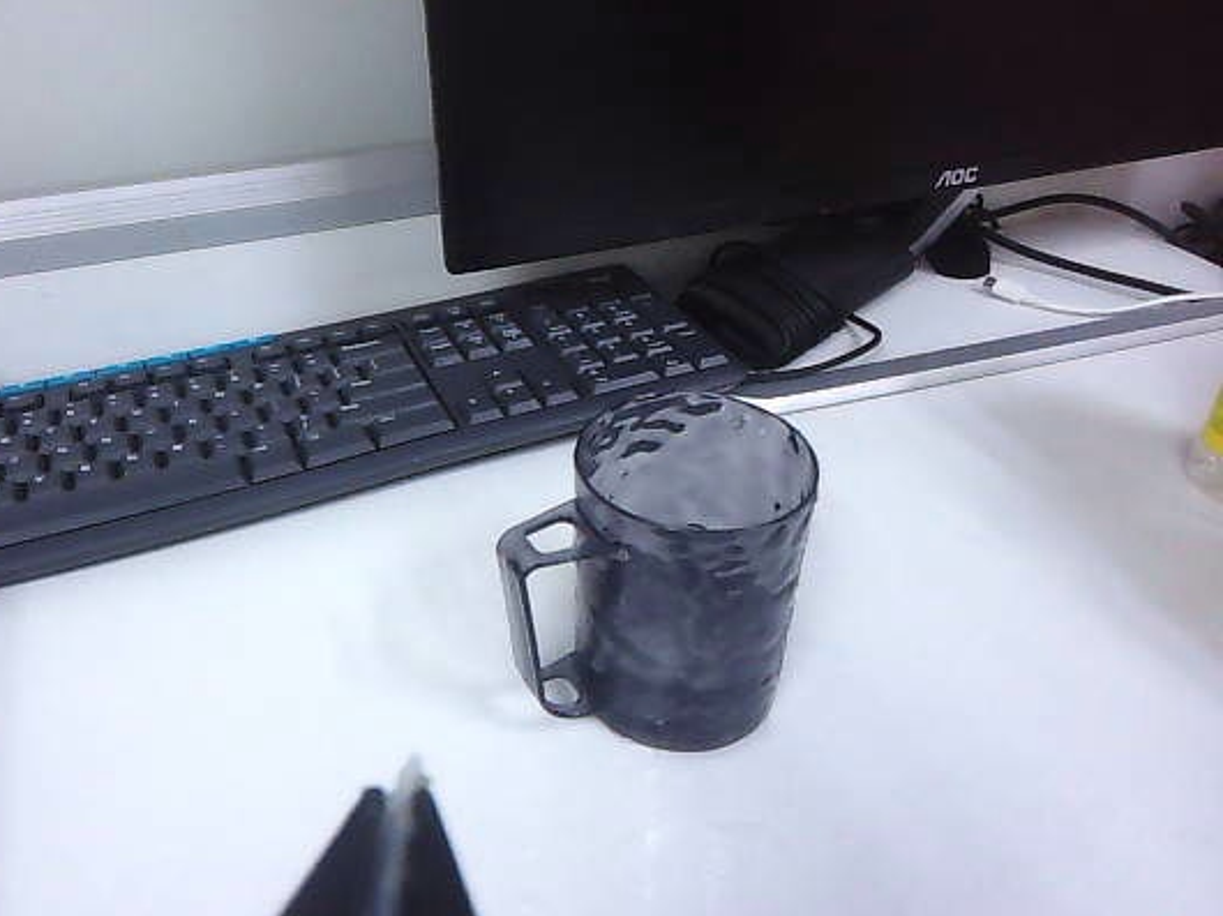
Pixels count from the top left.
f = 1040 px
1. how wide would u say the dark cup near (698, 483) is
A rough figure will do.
9cm
